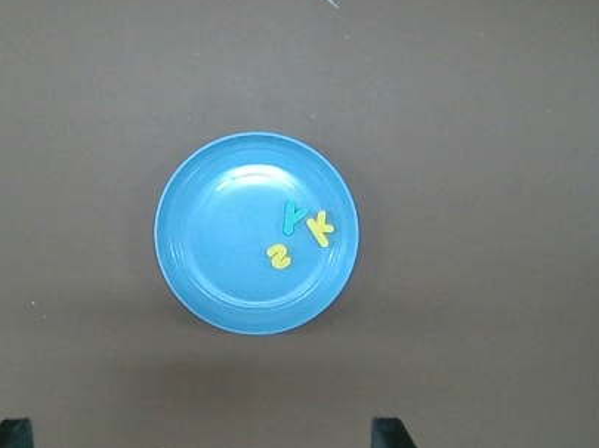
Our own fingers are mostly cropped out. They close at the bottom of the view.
Does the hand's line of travel pass the blue plate @ 256,232 at a distance of 10 millimeters or less? Answer yes or no.
No

How far is the blue plate @ 256,232 in front of your fingers, counting only the direction they point, in mm? Tell me briefly.
Roughly 412 millimeters ahead of the tips.

